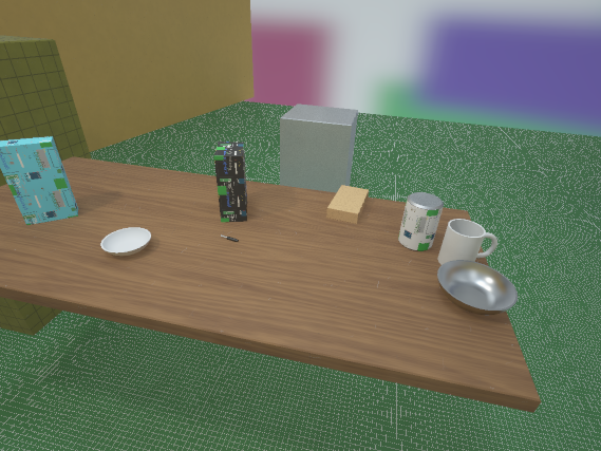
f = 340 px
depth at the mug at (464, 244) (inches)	24.6
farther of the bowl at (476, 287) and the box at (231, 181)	box
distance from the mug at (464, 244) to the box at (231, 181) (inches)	19.5
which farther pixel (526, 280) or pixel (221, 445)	pixel (526, 280)
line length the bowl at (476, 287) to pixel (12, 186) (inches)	37.4
